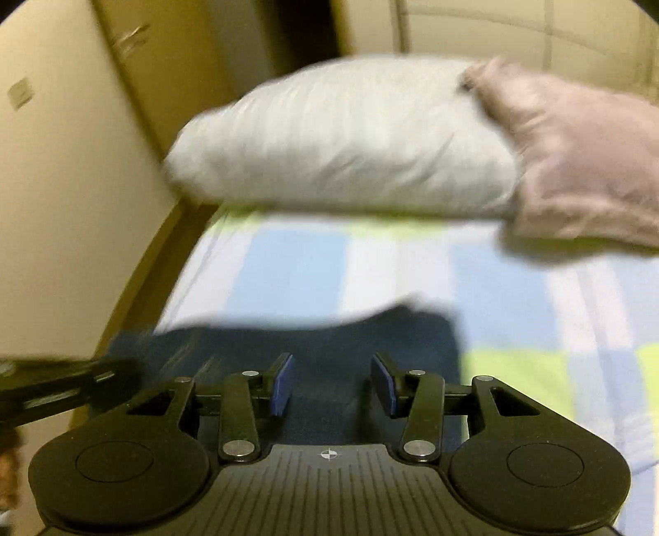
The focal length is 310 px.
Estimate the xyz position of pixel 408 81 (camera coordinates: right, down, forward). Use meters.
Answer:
(0.144, -0.382, 0.469)

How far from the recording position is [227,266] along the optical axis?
0.408 meters

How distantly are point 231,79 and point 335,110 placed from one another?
5.285ft

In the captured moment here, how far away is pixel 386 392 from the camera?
9.8 cm

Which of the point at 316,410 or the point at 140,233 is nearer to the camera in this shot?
the point at 316,410

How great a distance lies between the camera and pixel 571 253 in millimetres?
346

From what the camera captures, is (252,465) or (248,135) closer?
(252,465)

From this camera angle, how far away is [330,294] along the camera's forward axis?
0.361 metres

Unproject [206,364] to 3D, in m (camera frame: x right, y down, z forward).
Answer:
(-0.083, 0.052, 0.191)

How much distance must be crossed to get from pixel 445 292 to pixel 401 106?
27.5 cm

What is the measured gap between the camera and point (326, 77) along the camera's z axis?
1.555ft

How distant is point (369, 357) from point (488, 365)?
17.2 centimetres

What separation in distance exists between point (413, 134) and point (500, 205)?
0.513 ft

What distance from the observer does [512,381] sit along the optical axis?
27.0cm

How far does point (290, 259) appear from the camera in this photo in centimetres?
40.0

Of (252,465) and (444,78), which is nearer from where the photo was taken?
(252,465)

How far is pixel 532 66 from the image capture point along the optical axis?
3.638 feet

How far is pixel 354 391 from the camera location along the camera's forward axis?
0.578 feet

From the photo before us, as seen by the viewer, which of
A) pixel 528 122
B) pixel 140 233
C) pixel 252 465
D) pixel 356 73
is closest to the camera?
pixel 252 465

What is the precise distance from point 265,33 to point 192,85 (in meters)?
1.217

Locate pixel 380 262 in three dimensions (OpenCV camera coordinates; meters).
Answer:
(0.061, -0.030, 0.380)

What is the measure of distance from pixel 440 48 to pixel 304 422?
1.771m

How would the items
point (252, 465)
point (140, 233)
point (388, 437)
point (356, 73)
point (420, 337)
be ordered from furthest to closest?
point (140, 233), point (356, 73), point (420, 337), point (388, 437), point (252, 465)
